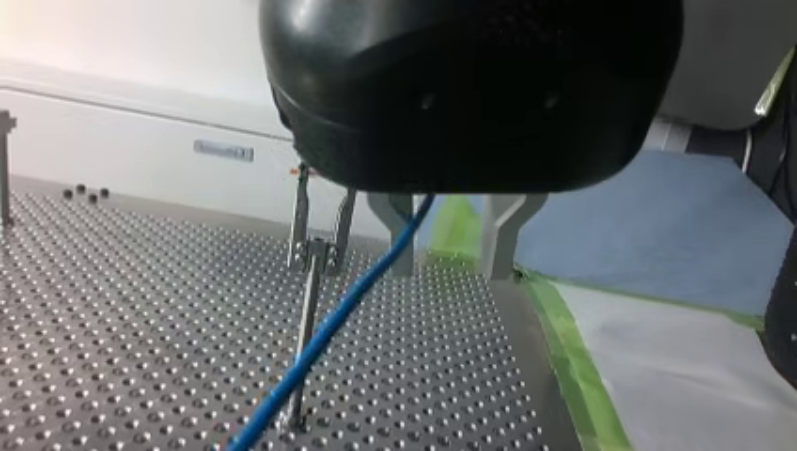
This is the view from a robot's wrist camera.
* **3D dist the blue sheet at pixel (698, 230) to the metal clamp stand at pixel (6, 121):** 966 mm.
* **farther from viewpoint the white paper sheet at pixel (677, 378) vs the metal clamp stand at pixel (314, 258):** The white paper sheet.
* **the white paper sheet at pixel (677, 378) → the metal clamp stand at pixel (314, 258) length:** 395 mm.
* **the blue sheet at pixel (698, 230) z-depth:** 958 mm.
